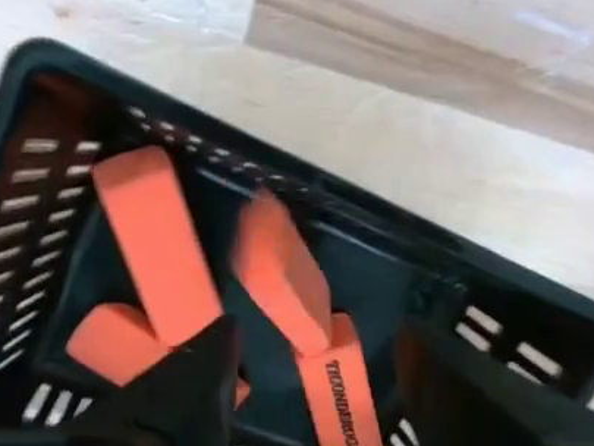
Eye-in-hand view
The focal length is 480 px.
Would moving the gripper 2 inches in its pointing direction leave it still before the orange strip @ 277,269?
nope
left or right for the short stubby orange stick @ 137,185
left
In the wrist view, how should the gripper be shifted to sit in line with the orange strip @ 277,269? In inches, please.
left: 0.4 inches, then up: 0.3 inches
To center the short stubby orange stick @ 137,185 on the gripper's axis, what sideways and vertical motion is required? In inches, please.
left: 1.9 inches, then up: 1.1 inches
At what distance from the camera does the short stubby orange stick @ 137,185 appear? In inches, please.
5.2 inches
